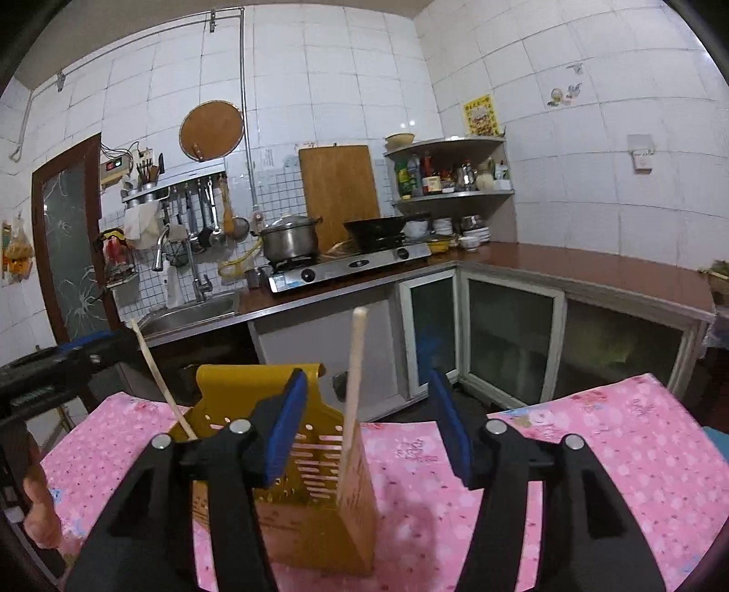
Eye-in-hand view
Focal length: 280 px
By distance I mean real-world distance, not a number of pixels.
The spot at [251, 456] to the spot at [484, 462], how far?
6.5 centimeters
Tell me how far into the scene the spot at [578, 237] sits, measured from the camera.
110.0 centimeters
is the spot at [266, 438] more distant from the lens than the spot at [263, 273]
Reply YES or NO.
NO
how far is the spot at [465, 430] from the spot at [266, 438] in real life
6.1 centimeters
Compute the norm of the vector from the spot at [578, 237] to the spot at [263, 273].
157.8 centimeters
